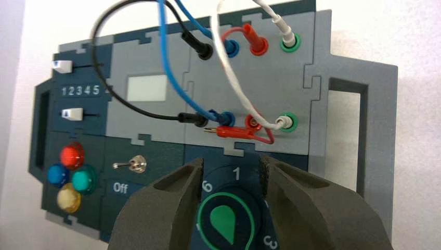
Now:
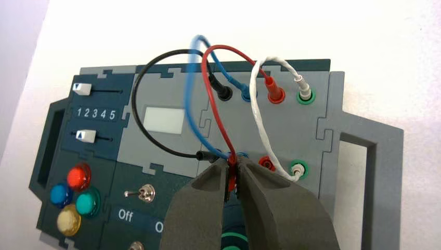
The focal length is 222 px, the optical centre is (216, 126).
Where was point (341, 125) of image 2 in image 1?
[330, 69]
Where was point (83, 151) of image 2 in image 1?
[73, 130]
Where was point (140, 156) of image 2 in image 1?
[128, 128]
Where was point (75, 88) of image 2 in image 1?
[55, 66]
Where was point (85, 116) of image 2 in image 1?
[70, 94]
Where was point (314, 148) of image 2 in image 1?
[301, 98]
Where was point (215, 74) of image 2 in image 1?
[193, 32]
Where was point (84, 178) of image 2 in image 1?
[77, 157]
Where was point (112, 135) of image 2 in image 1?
[98, 110]
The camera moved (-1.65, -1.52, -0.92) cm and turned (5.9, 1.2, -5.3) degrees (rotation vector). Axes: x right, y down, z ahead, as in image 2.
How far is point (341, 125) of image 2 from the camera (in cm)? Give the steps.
Match in image 1: (330, 69)
Lens distortion: small
Without the rotation = (330, 69) rotated by (-5.9, -1.2, 5.3) degrees = (326, 103)
Shift in y = 103 - 125 = -22 px
Pixels from centre = 103 - 126 = -23 px
Depth = (focal length * move down - pixels from centre * move ahead) / shift = (222 * (-1.52) - (-23) * (-0.92)) / (-22) = (-337.44 - 21.16) / (-22) = -358.6 / (-22) = 16.3 cm
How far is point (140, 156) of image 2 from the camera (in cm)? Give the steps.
Match in image 1: (128, 128)
Lens distortion: small
Without the rotation = (128, 128) rotated by (-5.9, -1.2, 5.3) degrees = (121, 143)
Shift in x = 121 - 140 = -19 px
Pixels from centre = 121 - 216 = -95 px
Depth = (focal length * move right - pixels from centre * move ahead) / shift = (222 * (-1.65) - (-95) * (-0.92)) / (-19) = (-366.3 - 87.4) / (-19) = -453.7 / (-19) = 23.9 cm
